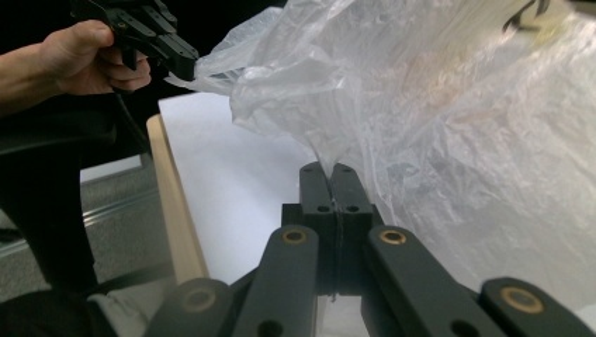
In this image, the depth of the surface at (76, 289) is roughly 0.480 m.
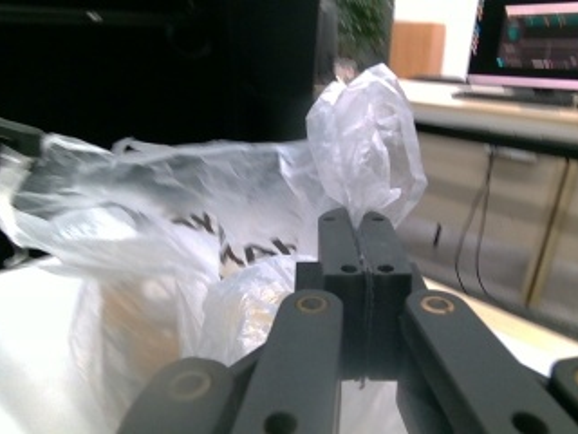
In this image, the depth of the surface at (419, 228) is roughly 2.054 m.
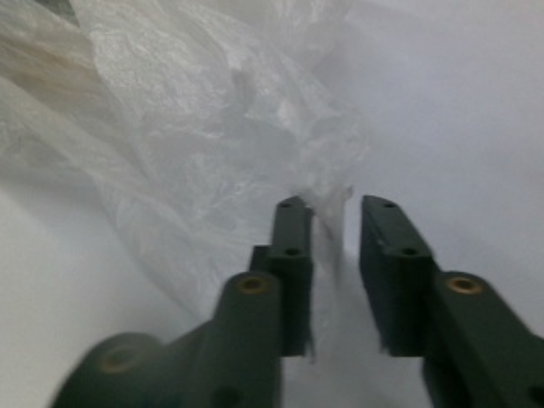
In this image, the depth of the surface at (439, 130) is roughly 0.153 m.
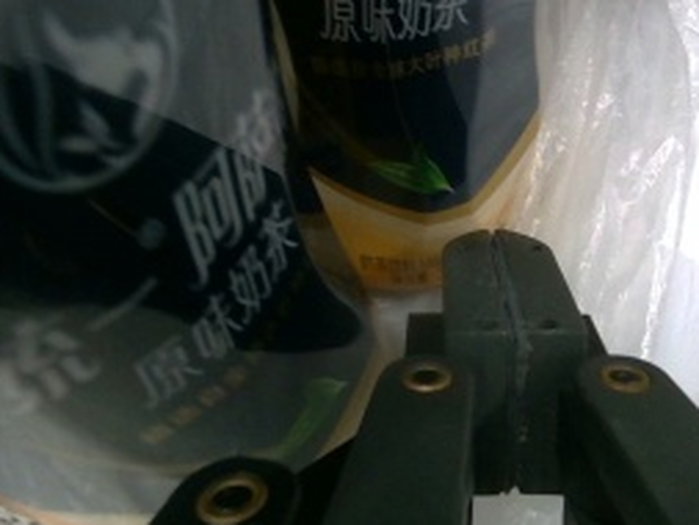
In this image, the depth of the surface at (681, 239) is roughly 0.129 m.
